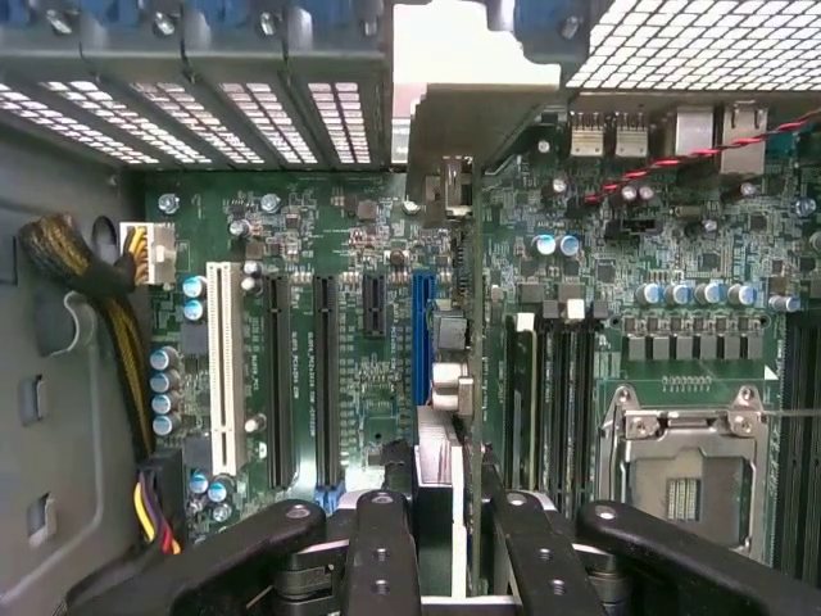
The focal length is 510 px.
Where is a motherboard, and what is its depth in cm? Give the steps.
Position in the image: (636, 302)
Opposite edges: (153, 348), (782, 355)
Span in pixels = sqrt((782 - 153)**2 + (355 - 348)**2) = 629 px
Physical span ~ 27.2 cm
Depth = focal length * physical span / span in pixels = 510 * 27.2 / 629 = 22.1 cm
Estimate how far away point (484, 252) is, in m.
0.21
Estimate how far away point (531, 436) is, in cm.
21.6
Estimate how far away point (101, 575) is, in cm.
15.9
